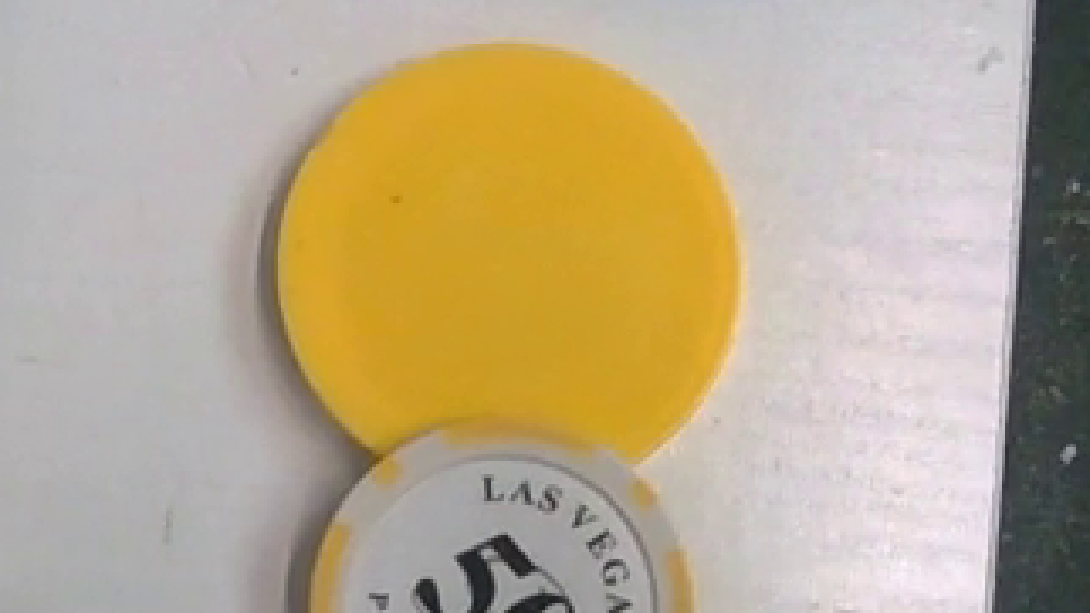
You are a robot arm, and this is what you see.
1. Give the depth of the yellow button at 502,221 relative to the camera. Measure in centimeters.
about 15.7 cm
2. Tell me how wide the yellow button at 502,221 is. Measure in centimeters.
about 5.0 cm
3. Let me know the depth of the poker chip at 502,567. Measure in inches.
about 5.9 in
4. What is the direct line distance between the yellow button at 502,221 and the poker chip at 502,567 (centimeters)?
about 3.8 cm
